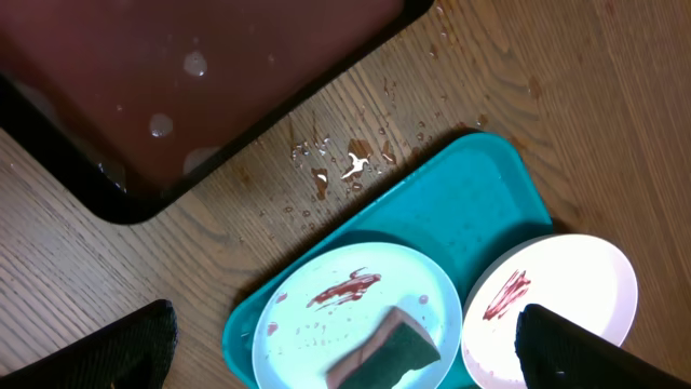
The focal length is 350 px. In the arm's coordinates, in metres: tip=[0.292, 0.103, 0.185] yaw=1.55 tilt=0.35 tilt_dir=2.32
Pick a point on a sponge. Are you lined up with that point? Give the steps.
Sponge: pixel (400, 350)
Going straight down, the gripper lands at: (282, 187)
Error right in the picture ≈ 0.093 m
Error up in the picture ≈ -0.142 m
Picture right, in the arm's axes = (cos(yaw), sin(yaw)) = (cos(1.55), sin(1.55)) = (0.021, 1.000)
Picture up, in the arm's axes = (-sin(yaw), cos(yaw)) = (-1.000, 0.021)
Move = error right · picture right + error up · picture up = 0.093 · (0.021, 1.000) + (-0.142) · (-1.000, 0.021) = (0.144, 0.090) m
New position = tip + move = (0.292, 0.103) + (0.144, 0.090) = (0.436, 0.193) m
Length of the move = √(0.144² + 0.090²) = 0.170 m
Lined up (within 0.02 m)? 0.170 ≥ 0.02, so no
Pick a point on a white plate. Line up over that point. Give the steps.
White plate: pixel (579, 270)
Going straight down, the gripper lands at: (282, 187)
Error right in the picture ≈ 0.286 m
Error up in the picture ≈ -0.092 m
Picture right, in the arm's axes = (cos(yaw), sin(yaw)) = (cos(1.55), sin(1.55)) = (0.021, 1.000)
Picture up, in the arm's axes = (-sin(yaw), cos(yaw)) = (-1.000, 0.021)
Move = error right · picture right + error up · picture up = 0.286 · (0.021, 1.000) + (-0.092) · (-1.000, 0.021) = (0.098, 0.284) m
New position = tip + move = (0.292, 0.103) + (0.098, 0.284) = (0.390, 0.387) m
Length of the move = √(0.098² + 0.284²) = 0.300 m
Lined up to begin with (within 0.02 m)? 0.300 ≥ 0.02, so no
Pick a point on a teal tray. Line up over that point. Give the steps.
Teal tray: pixel (461, 210)
Going straight down, the gripper lands at: (282, 187)
Error right in the picture ≈ 0.158 m
Error up in the picture ≈ -0.027 m
Picture right, in the arm's axes = (cos(yaw), sin(yaw)) = (cos(1.55), sin(1.55)) = (0.021, 1.000)
Picture up, in the arm's axes = (-sin(yaw), cos(yaw)) = (-1.000, 0.021)
Move = error right · picture right + error up · picture up = 0.158 · (0.021, 1.000) + (-0.027) · (-1.000, 0.021) = (0.030, 0.157) m
New position = tip + move = (0.292, 0.103) + (0.030, 0.157) = (0.322, 0.260) m
Length of the move = √(0.030² + 0.157²) = 0.160 m
Lined up to begin with (within 0.02 m)? 0.160 ≥ 0.02, so no
